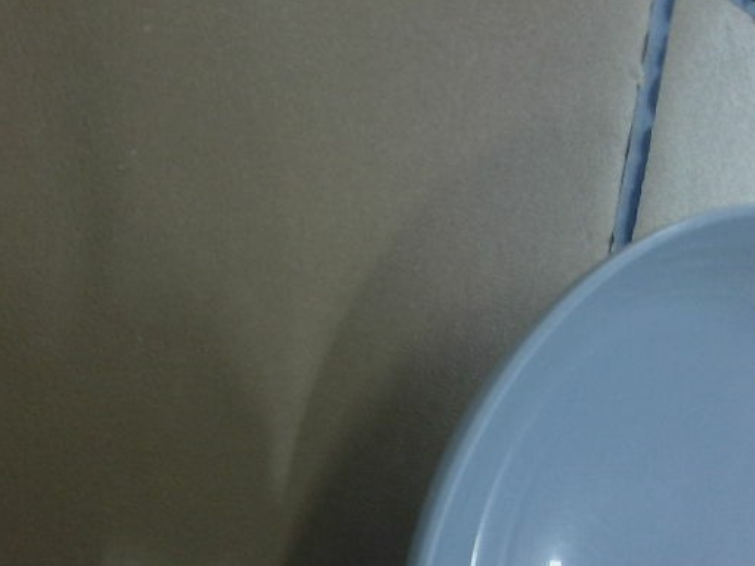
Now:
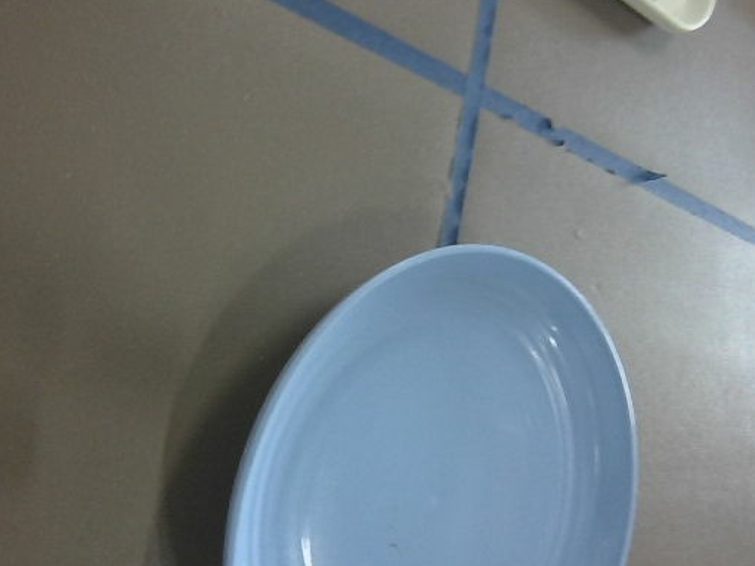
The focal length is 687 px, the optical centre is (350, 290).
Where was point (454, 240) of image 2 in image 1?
[646, 148]
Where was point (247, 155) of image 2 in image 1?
[394, 13]
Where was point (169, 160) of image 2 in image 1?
[288, 13]
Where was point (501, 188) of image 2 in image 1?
[701, 79]
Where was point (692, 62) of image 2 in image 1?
out of view
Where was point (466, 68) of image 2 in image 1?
out of view
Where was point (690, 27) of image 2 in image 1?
out of view
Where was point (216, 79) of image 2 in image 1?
out of view
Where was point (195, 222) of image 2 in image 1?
[326, 111]
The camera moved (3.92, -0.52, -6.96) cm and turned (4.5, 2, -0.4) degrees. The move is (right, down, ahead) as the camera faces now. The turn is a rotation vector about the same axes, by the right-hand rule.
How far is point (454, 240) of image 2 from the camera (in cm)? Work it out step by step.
Match in image 1: (646, 148)
Lens distortion: small
With the camera's turn undone = (646, 148) rotated by (-4.5, -2, 0.4) degrees = (615, 207)
Shift in x = 615 - 454 = 161 px
Pixels from centre = 615 - 350 = 265 px
Depth = (focal length × move right - pixels from centre × move ahead) / shift = (687 × 3.92 - 265 × (-6.96)) / 161 = (2693.04 - (-1844.4)) / 161 = 4537.44 / 161 = 28.2 cm
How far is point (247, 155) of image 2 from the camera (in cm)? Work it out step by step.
Match in image 1: (394, 13)
Lens distortion: small
With the camera's turn undone = (394, 13) rotated by (-4.5, -2, 0.4) degrees = (371, 75)
Shift in x = 371 - 247 = 124 px
Pixels from centre = 371 - 350 = 21 px
Depth = (focal length × move right - pixels from centre × move ahead) / shift = (687 × 3.92 - 21 × (-6.96)) / 124 = (2693.04 - (-146.16)) / 124 = 2839.2 / 124 = 22.9 cm
